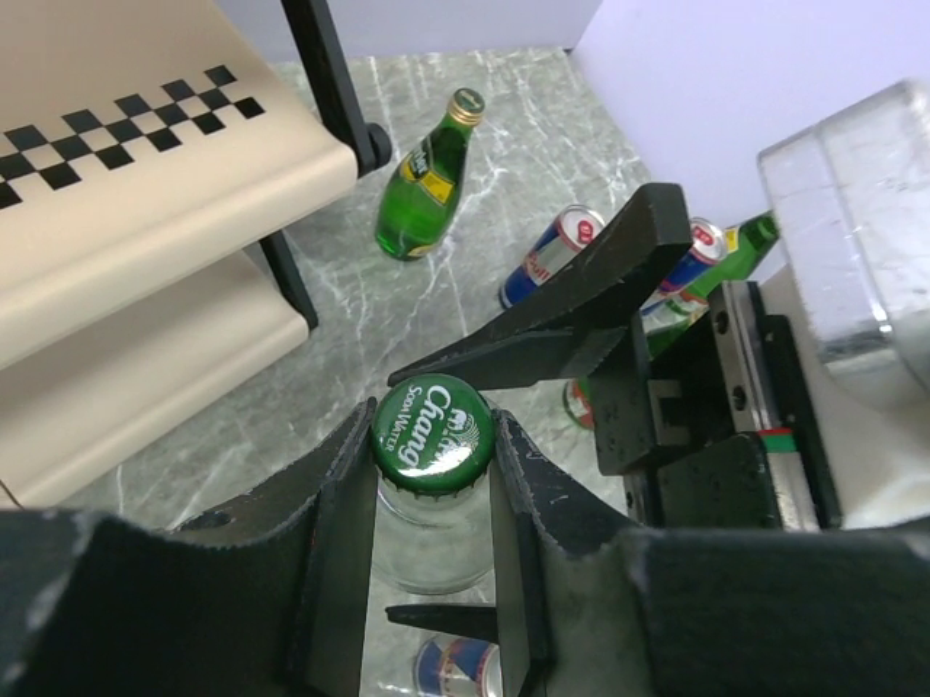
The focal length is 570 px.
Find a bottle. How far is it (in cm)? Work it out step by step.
Location: (425, 188)
Opposite edges: (401, 161), (461, 183)
Apparent size = √((461 - 401)² + (183 - 161)²) = 64 px
Physical size ≈ 5.6 cm
Depth = focal length × physical size / apparent size = 570 × 5.6 / 64 = 49.9 cm
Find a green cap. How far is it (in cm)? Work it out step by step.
Location: (433, 424)
Opposite edges: (372, 434), (494, 434)
Apparent size = 494 - 372 = 122 px
Physical size ≈ 2.6 cm
Depth = focal length × physical size / apparent size = 570 × 2.6 / 122 = 12.1 cm
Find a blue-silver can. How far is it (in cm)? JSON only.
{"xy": [576, 225], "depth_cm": 49.9}
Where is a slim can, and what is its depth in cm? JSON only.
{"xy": [708, 250], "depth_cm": 55.5}
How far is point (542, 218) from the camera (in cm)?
68.1
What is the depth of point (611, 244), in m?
0.160
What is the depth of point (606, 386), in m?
0.206
